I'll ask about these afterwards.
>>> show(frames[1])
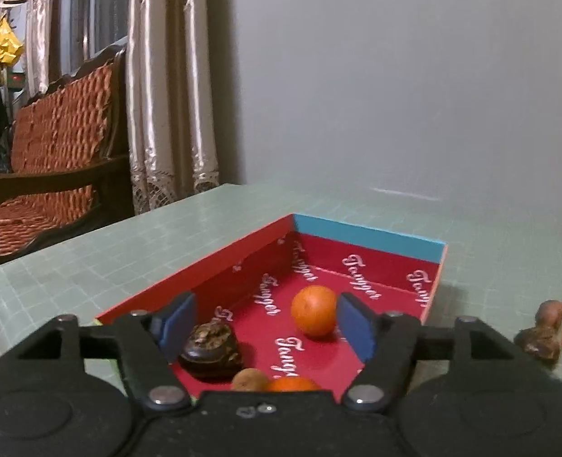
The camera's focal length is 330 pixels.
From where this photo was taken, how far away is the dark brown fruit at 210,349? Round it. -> ~21 cm
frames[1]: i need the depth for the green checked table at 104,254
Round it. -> ~39 cm
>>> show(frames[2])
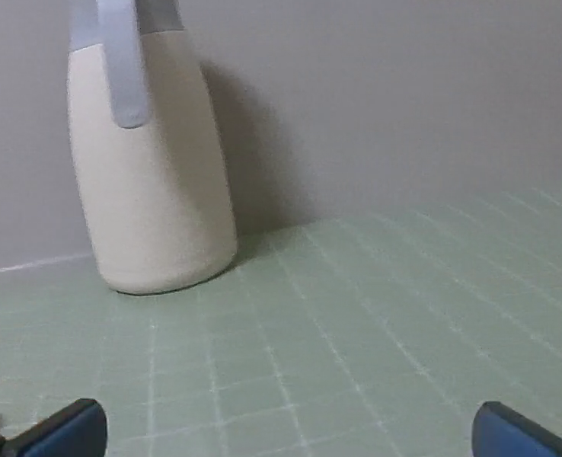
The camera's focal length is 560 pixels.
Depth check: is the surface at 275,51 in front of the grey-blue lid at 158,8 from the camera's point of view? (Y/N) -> N
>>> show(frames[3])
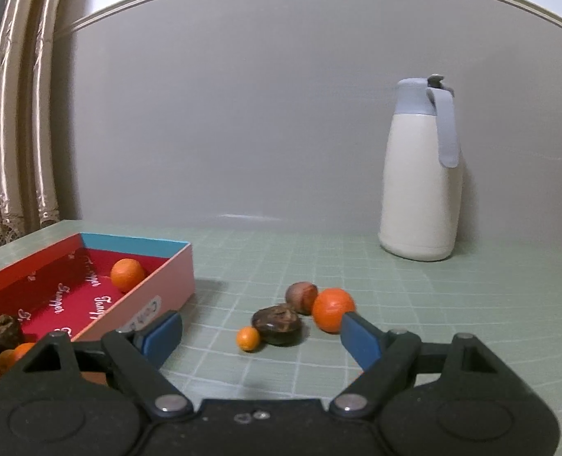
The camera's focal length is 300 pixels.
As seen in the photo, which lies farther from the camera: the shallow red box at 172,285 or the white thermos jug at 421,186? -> the white thermos jug
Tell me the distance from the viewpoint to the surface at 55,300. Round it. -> ~27 cm
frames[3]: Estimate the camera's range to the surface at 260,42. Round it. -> ~50 cm
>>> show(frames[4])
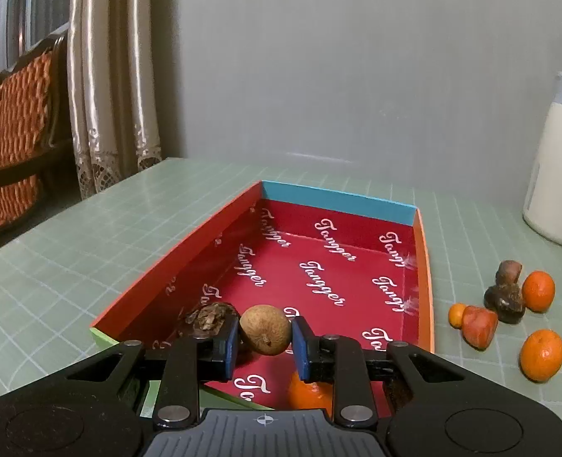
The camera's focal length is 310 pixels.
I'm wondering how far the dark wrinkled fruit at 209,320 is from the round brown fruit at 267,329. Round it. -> ~6 cm
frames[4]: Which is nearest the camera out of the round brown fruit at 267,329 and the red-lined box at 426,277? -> the round brown fruit
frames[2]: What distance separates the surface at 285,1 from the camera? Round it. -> ~55 cm
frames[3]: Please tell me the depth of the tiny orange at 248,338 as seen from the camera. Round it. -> ~23 cm
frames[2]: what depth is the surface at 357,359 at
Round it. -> ~31 cm
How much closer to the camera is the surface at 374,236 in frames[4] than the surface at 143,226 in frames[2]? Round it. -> 13 cm
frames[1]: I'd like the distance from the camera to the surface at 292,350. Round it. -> ~24 cm
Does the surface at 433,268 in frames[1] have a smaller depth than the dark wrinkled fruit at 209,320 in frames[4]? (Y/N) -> N
